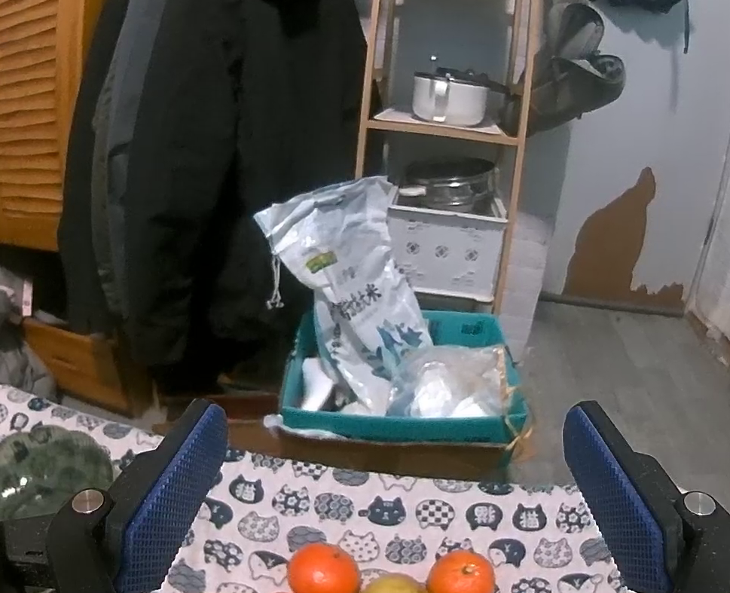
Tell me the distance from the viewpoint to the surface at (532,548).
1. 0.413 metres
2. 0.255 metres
1
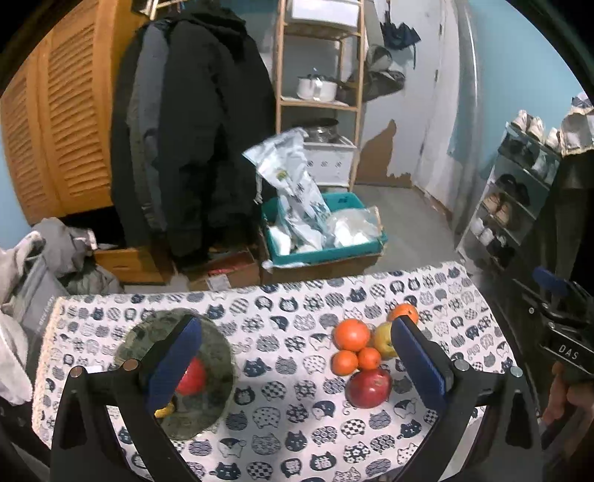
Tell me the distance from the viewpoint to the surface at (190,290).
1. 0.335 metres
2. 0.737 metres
2
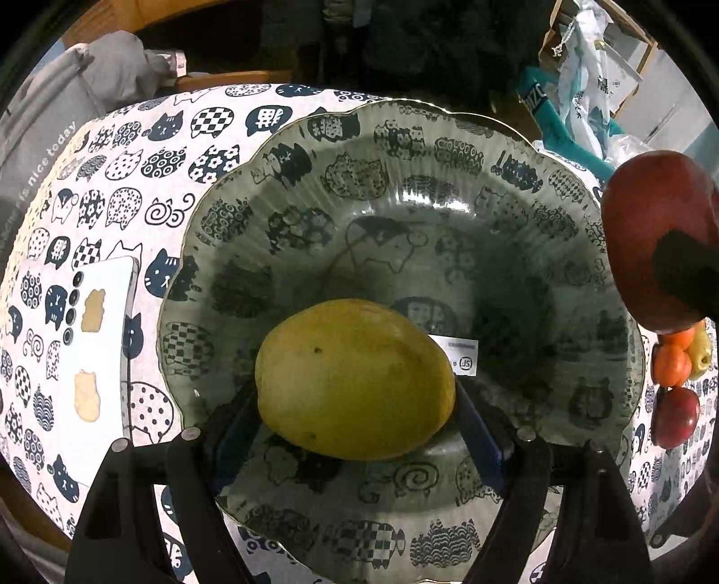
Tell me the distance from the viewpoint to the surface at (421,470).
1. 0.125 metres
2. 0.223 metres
1
